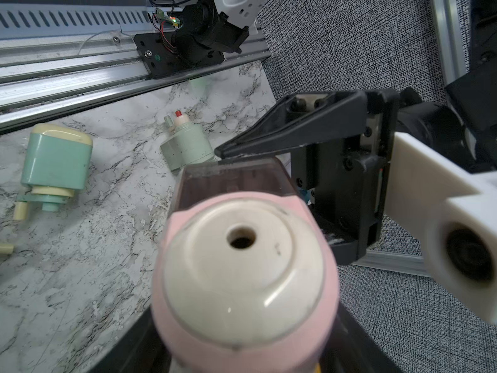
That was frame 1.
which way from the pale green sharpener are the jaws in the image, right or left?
Right.
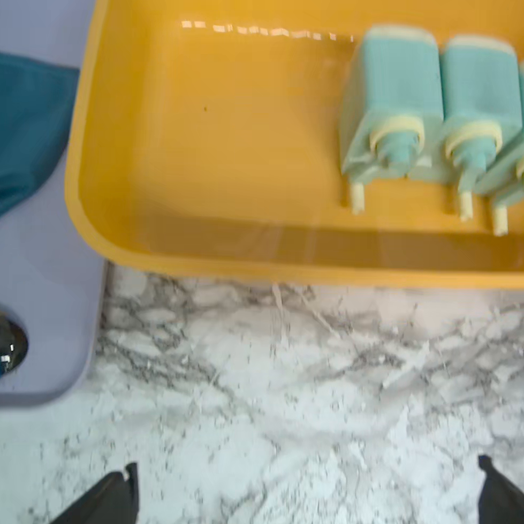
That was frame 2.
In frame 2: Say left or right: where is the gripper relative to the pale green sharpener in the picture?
Left.
